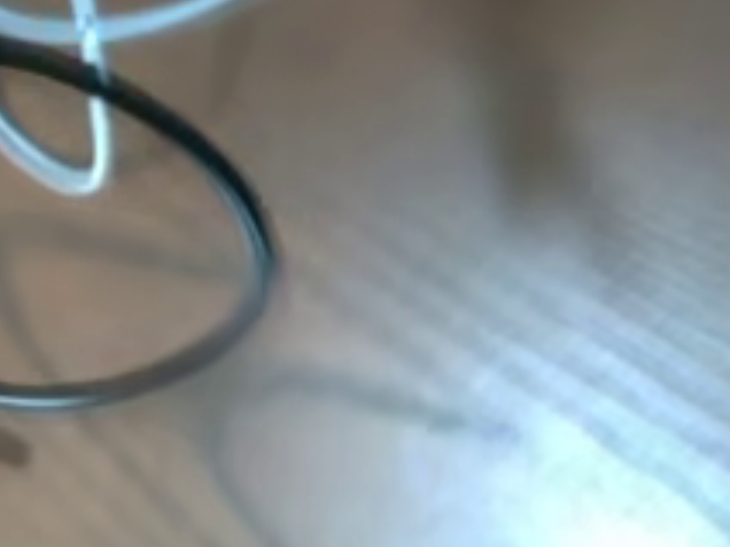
Q: How far away does the spot at pixel (x=215, y=46) sit from the point where this was shot (cm)? Roughly is fine.
A: 29cm
Q: How far away does the spot at pixel (x=566, y=77) sit from the point where this was shot (cm)? Roughly is fine.
A: 24cm
Q: How far away does the spot at pixel (x=435, y=129) sit from the point where this was shot (cm)? Roughly is fine.
A: 26cm
Q: How far away does the spot at pixel (x=607, y=173) sit from the point where this was shot (cm)? Roughly is fine.
A: 24cm
Q: How far away does the spot at pixel (x=459, y=445) sit from the point where this was shot (cm)? Roughly is fine.
A: 26cm
Q: How far away does the spot at pixel (x=136, y=242) sit from the point where this was shot (cm)? Roughly is fine.
A: 31cm
Q: Is the spot at pixel (x=711, y=541) nearer than 10cm to the camera or not? Write 1 for yes and 0 for no.
A: 0
